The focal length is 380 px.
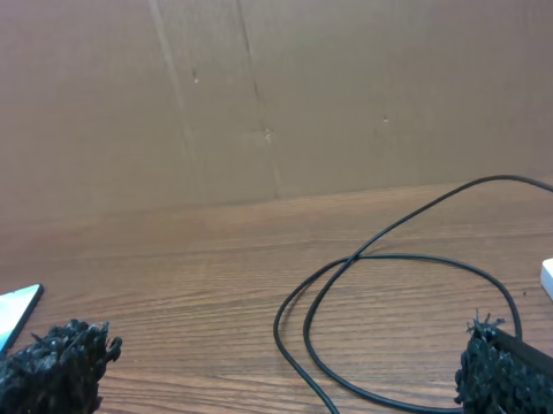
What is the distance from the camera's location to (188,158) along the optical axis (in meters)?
0.675

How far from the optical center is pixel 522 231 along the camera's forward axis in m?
0.434

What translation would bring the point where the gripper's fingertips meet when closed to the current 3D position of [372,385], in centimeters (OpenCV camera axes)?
(7.4, 10.9, 20.1)

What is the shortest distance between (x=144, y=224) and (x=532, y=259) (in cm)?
59.4

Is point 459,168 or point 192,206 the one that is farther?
point 192,206

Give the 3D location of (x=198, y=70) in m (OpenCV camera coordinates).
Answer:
(-0.125, -0.220, 0.604)

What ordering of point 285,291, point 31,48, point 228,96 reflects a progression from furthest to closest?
point 31,48
point 228,96
point 285,291

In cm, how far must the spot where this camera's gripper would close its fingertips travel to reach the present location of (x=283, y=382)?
24.9

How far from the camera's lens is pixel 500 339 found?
0.264 feet

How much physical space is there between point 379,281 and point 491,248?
0.136 meters

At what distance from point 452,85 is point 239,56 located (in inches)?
12.64

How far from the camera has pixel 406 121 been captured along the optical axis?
56.4 centimetres

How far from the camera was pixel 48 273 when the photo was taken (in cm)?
59.0

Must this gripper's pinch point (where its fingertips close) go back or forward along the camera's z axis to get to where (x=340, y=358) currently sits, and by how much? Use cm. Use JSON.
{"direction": "forward", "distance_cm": 23.2}

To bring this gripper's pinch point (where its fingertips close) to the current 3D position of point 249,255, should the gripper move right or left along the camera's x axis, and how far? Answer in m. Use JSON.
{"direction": "left", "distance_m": 0.039}

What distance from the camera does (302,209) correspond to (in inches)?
23.87

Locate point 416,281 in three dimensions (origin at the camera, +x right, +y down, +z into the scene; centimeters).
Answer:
(15.0, 8.0, 39.6)

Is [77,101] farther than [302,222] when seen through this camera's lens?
Yes

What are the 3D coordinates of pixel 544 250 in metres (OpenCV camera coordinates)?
(0.292, 0.047, 0.396)

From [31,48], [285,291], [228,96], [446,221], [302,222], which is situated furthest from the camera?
[31,48]

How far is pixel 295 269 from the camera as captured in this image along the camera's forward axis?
0.460 meters

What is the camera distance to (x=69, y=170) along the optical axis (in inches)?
29.31

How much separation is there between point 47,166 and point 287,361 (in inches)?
26.02

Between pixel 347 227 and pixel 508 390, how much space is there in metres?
0.452

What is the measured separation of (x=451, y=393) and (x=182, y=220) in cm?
50.5

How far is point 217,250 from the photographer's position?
1.788 feet

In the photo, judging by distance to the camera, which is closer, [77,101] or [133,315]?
[133,315]
